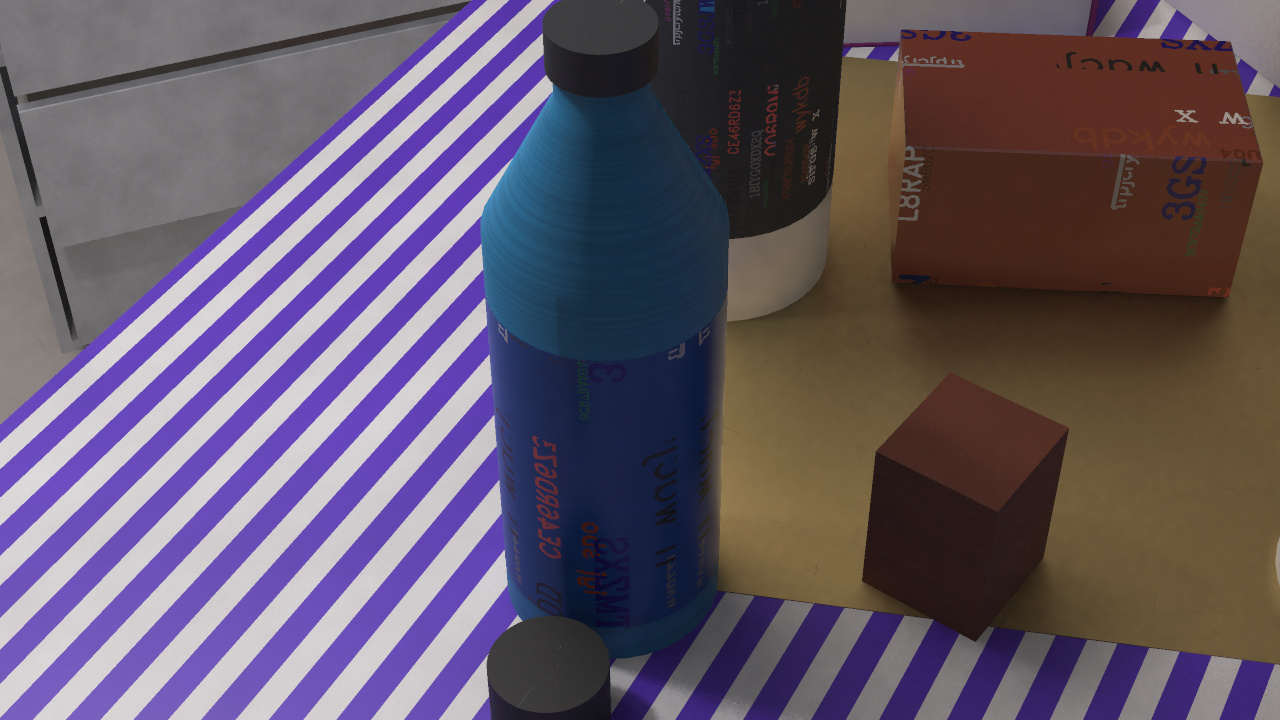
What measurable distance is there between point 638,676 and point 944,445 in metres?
0.12

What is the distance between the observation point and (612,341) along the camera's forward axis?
20.82 inches

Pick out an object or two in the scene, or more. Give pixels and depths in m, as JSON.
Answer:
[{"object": "box", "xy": [1069, 163], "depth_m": 0.711}, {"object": "block", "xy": [962, 504], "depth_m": 0.591}]

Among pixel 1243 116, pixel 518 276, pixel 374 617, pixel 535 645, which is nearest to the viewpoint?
pixel 518 276

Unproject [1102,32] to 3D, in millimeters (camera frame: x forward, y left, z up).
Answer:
(887, -210, 149)

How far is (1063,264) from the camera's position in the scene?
0.74 m

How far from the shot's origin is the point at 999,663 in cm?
61.8

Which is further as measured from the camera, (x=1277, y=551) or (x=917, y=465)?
(x=1277, y=551)

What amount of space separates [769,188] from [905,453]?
139 mm

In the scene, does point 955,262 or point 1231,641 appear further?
point 955,262

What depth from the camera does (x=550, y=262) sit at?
520mm

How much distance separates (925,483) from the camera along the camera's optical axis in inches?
23.47

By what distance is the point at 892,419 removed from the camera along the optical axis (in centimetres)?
70.0

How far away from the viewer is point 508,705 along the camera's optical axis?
0.58 m

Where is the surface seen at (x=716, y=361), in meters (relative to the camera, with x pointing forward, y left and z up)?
(0.561, -0.022, 0.000)

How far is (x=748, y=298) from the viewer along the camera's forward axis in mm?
734

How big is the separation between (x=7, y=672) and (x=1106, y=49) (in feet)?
1.52

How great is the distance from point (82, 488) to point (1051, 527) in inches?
13.13
